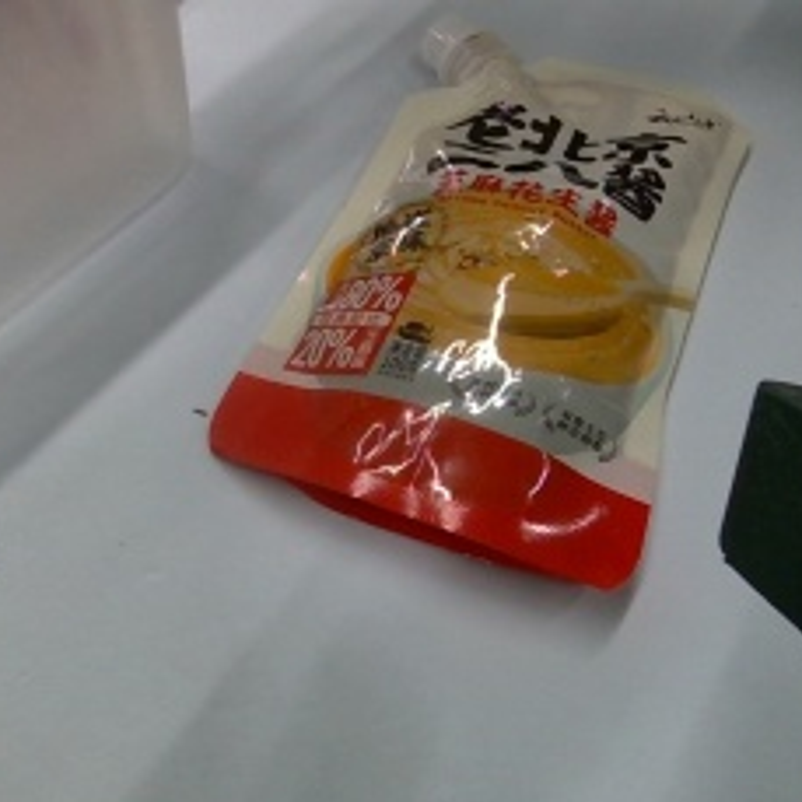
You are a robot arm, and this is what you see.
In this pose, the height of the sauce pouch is 2 cm.
